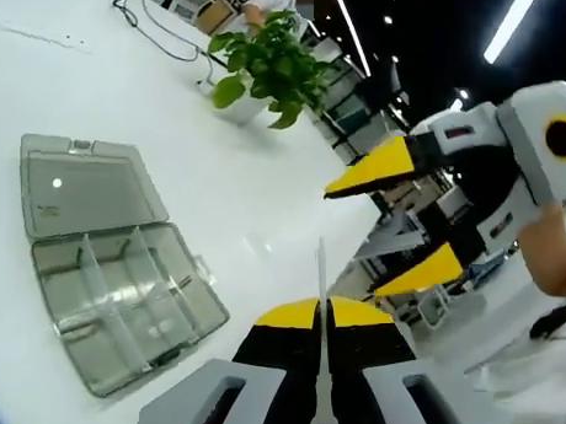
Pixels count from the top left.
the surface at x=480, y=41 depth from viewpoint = 82 in
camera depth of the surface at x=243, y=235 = 16 in
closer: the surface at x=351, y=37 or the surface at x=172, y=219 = the surface at x=172, y=219
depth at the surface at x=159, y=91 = 18 in
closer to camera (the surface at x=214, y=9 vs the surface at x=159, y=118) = the surface at x=159, y=118
